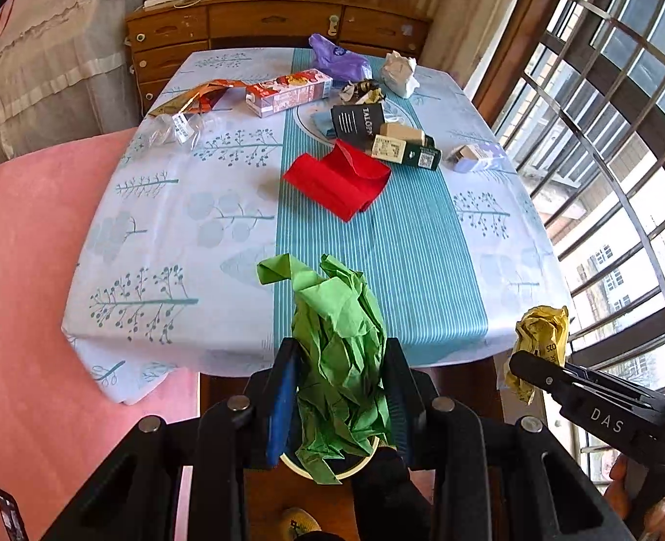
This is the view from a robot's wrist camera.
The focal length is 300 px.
Question: Determine whether point x=128, y=397 is positioned at a distance of less than 20 cm from the camera. Write 1 for yes and 0 for no.
Answer: 0

Question: How far does point x=303, y=104 lie from the point of view of this shot (centimetres)? Tell me briefly.
Answer: Close to 43.7 cm.

Question: is point x=288, y=265 nearer to camera compared to point x=216, y=109
Write 1 for yes and 0 for no.
Answer: 1

